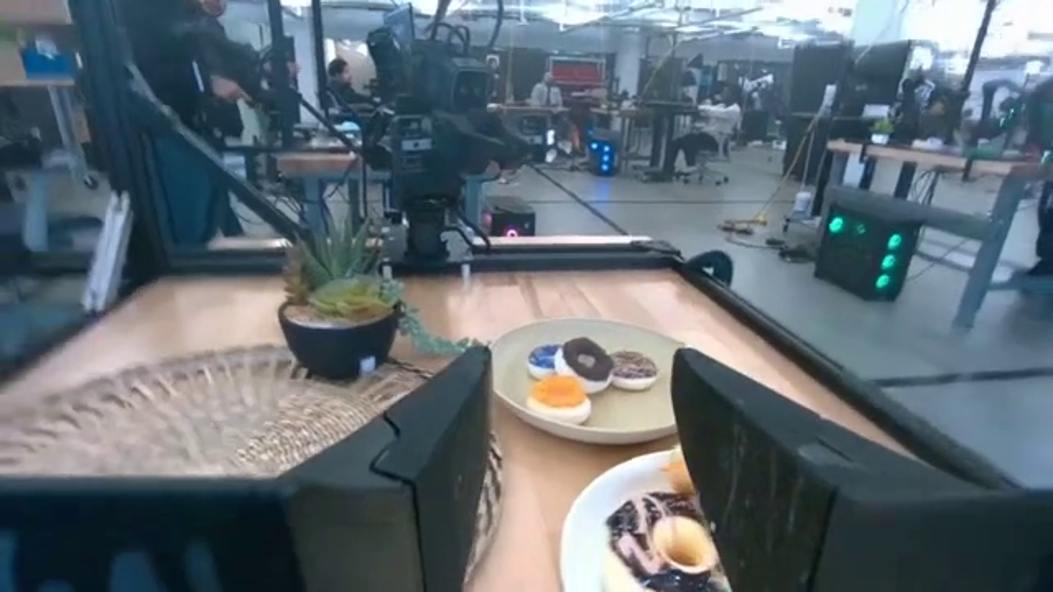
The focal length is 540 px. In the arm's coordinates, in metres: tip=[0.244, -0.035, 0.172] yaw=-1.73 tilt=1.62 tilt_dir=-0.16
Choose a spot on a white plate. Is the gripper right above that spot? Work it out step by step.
White plate: pixel (596, 525)
Spot straight below the gripper: below the picture
Offset right in the picture ≈ 0.038 m
Offset up in the picture ≈ 0.151 m
Picture right, in the arm's axes = (cos(yaw), sin(yaw)) = (cos(-1.73), sin(-1.73)) = (-0.159, -0.987)
Picture up, in the arm's axes = (-sin(yaw), cos(yaw)) = (0.987, -0.159)
Move = offset right × picture right + offset up × picture up = 0.038 × (-0.159, -0.987) + 0.151 × (0.987, -0.159) = (0.143, -0.062) m
Target = tip + move = (0.244, -0.035) + (0.143, -0.062) = (0.387, -0.097) m
Distance to move = √(0.143² + (-0.062)²) = 0.156 m
Lined up (within 0.02 m)? 0.156 ≥ 0.02, so no
